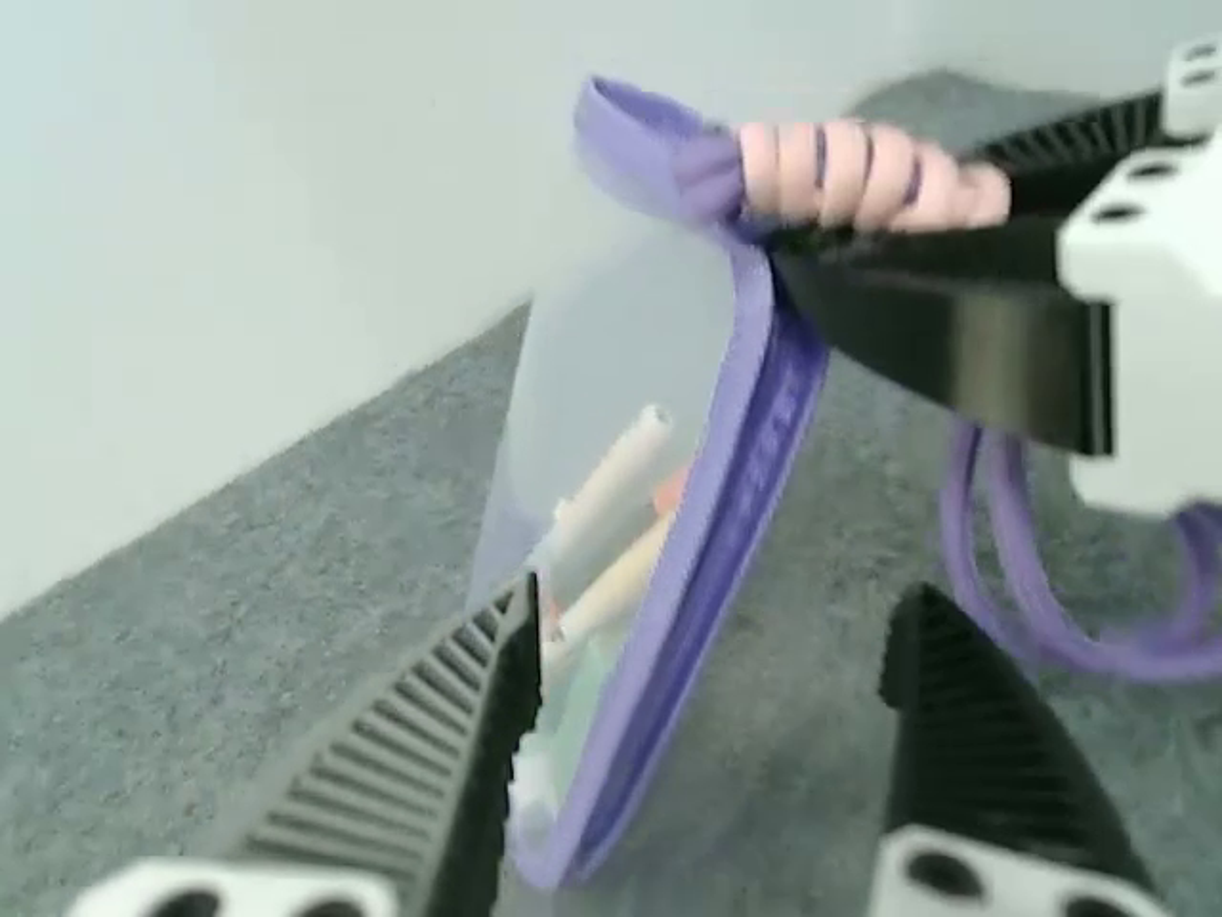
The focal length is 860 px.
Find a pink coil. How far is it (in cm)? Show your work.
Pixel: (833, 172)
Opposite edges: (745, 175), (1005, 175)
Size in pixels = 1005 - 745 = 260 px
True size ≈ 4.2 cm
Distance from the camera = focal length · true size / size in pixels = 860 · 4.2 / 260 = 13.9 cm
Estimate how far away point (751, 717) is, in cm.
30.5
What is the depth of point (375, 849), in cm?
8.1
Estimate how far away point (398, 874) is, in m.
0.078
